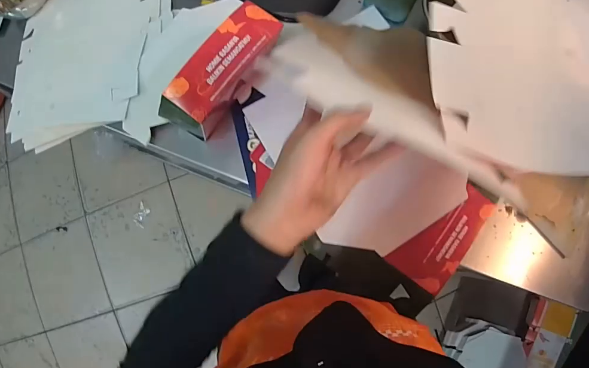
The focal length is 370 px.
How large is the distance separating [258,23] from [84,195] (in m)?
1.223

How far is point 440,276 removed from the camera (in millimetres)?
506

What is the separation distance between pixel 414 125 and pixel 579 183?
39.9 cm

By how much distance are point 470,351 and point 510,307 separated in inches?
11.83

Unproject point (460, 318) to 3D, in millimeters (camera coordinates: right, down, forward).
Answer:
(571, 467, 1125)

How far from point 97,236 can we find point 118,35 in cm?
99.0

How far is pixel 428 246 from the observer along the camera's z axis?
506 millimetres

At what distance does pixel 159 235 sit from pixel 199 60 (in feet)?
3.435

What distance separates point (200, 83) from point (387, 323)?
0.338 meters

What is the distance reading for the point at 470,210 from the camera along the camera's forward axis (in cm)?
51.1

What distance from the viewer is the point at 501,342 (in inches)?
38.26

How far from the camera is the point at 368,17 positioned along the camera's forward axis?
55.7 centimetres

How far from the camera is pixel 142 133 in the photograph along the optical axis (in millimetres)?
510

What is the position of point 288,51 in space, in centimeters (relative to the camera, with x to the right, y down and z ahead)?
(-0.8, -16.0, 42.4)

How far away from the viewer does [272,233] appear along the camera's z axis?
0.275m

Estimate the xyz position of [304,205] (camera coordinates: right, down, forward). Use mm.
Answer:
(8, 16, 275)

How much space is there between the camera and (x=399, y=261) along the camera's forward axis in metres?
0.505

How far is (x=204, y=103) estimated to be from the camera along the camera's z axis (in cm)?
42.5
